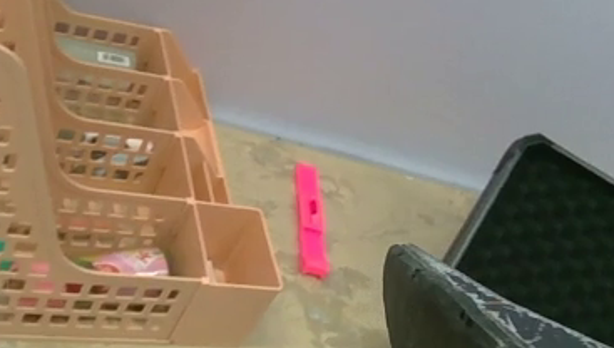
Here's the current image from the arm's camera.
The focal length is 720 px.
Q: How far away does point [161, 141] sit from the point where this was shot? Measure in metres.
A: About 0.646 m.
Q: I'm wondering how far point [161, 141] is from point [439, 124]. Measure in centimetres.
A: About 39.6 cm.
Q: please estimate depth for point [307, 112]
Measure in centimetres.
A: About 86.9 cm.
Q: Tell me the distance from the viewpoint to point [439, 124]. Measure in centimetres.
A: About 91.1 cm.
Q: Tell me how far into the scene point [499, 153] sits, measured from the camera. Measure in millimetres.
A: About 961 mm.
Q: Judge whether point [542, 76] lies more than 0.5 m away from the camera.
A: Yes.
